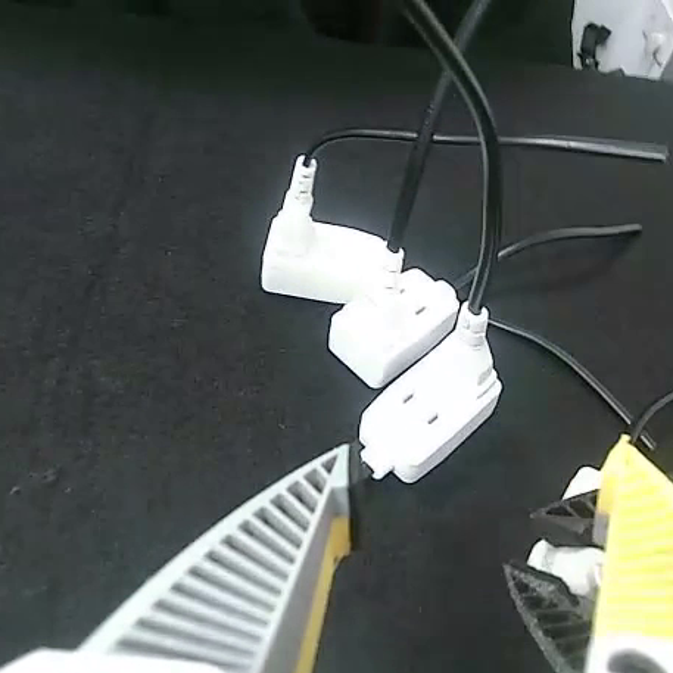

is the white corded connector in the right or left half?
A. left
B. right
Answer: B. right
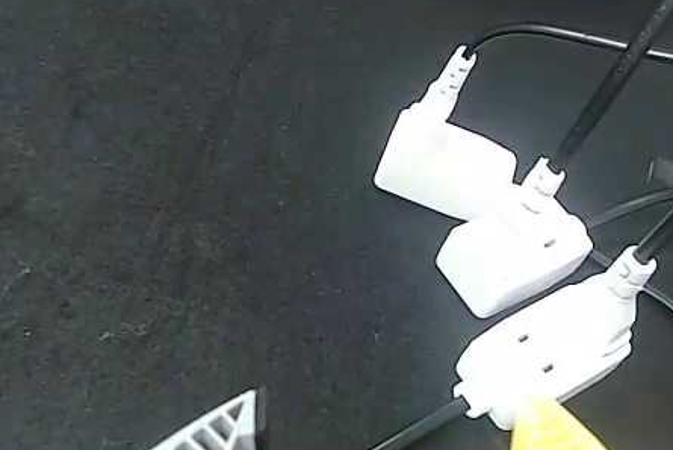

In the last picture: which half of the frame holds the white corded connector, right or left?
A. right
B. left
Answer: A. right
